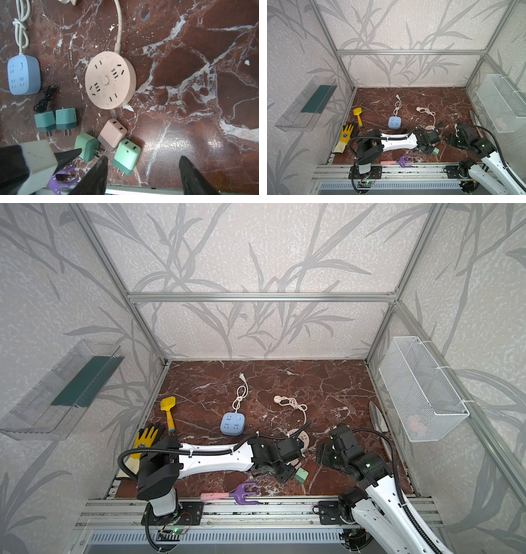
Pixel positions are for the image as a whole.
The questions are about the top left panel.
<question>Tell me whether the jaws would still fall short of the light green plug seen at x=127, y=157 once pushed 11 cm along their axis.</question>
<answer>No.</answer>
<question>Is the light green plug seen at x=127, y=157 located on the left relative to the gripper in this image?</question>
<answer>Yes.</answer>
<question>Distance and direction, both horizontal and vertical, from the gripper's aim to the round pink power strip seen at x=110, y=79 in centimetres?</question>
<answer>left 5.6 / up 2.5</answer>
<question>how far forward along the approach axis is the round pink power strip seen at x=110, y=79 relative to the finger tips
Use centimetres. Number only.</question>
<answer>13.3</answer>
